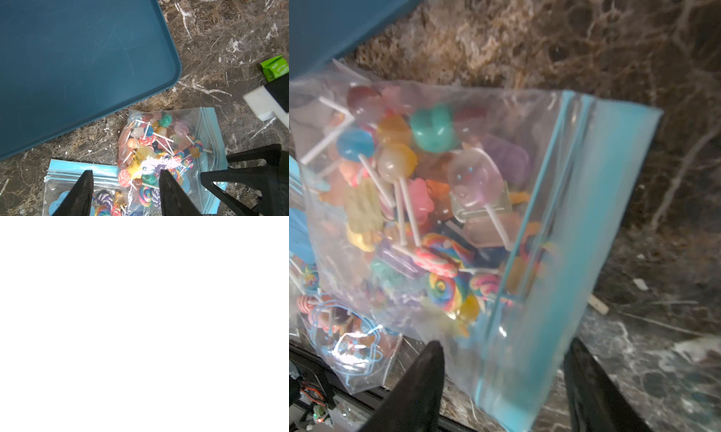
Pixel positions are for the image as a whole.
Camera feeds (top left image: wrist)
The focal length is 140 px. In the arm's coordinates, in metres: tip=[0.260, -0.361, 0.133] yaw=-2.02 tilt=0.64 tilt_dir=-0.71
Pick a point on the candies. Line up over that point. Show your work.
Candies: pixel (153, 143)
Where the gripper would land: (111, 147)
Gap right in the picture ≈ 0.057 m
Gap up in the picture ≈ 0.008 m
Picture right, in the arm's axes = (cos(yaw), sin(yaw)) = (cos(-2.02), sin(-2.02)) = (-0.434, -0.901)
Picture up, in the arm's axes = (-sin(yaw), cos(yaw)) = (0.901, -0.434)
Move = gap right · picture right + gap up · picture up = 0.057 · (-0.434, -0.901) + 0.008 · (0.901, -0.434) = (-0.018, -0.055) m
Target = tip + move = (0.260, -0.361) + (-0.018, -0.055) = (0.242, -0.416) m
Length of the move = √((-0.018)² + (-0.055)²) = 0.058 m
Already lined up (within 0.02 m)? 0.058 ≥ 0.02, so no
